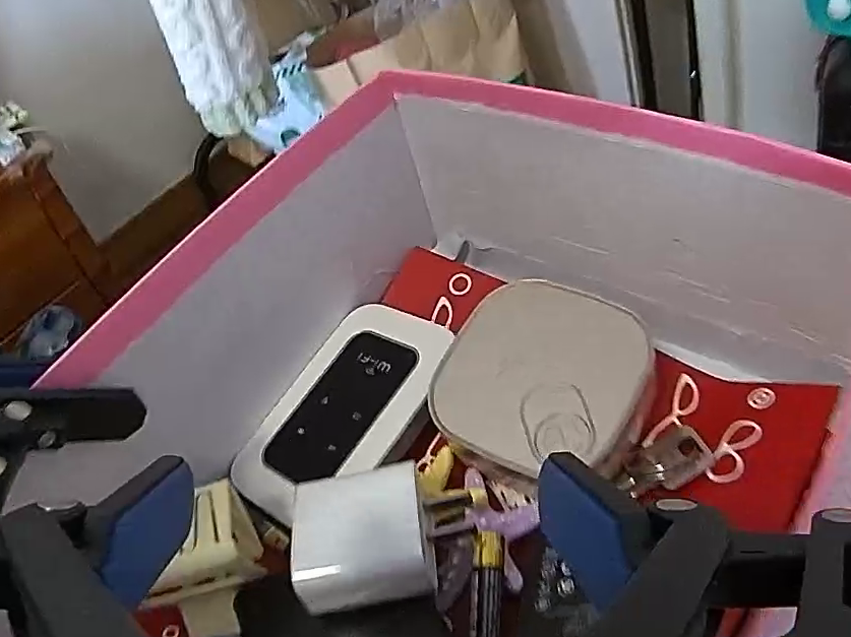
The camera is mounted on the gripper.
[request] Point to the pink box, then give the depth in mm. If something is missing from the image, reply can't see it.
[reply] (658,135), 223 mm
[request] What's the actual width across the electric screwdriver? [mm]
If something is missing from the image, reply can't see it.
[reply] can't see it
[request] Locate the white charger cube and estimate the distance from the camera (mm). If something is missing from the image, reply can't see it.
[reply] (363,547), 213 mm
